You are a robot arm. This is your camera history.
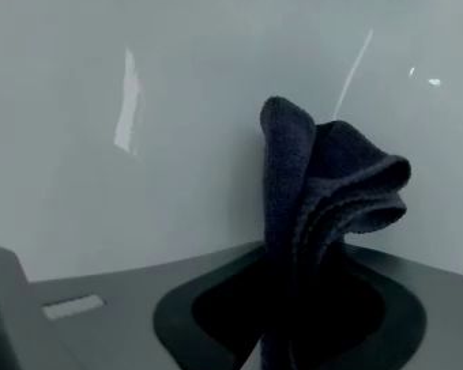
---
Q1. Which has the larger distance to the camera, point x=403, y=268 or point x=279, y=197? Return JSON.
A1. {"value": "point x=279, y=197"}

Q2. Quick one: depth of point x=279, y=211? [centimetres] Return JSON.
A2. {"value_cm": 8.8}

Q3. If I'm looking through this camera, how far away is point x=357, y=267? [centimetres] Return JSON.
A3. {"value_cm": 6.9}

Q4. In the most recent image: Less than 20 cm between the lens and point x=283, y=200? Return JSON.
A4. {"value": true}

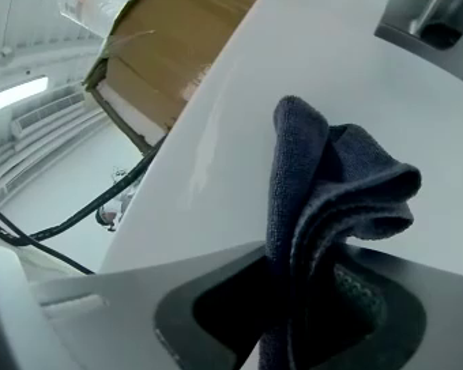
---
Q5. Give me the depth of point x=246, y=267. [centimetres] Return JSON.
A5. {"value_cm": 8.4}

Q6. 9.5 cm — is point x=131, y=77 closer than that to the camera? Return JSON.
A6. {"value": false}

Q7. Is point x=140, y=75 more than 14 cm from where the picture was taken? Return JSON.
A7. {"value": true}

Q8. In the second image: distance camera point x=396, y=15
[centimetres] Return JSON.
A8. {"value_cm": 5.0}

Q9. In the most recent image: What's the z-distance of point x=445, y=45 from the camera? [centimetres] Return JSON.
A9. {"value_cm": 4.0}

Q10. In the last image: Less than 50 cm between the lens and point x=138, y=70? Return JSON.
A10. {"value": true}

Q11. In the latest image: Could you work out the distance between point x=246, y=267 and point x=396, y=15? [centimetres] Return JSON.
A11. {"value_cm": 12.8}

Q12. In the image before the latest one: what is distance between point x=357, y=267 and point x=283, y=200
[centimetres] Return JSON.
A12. {"value_cm": 4.1}

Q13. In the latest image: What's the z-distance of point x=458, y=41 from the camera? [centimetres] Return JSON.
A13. {"value_cm": 3.4}

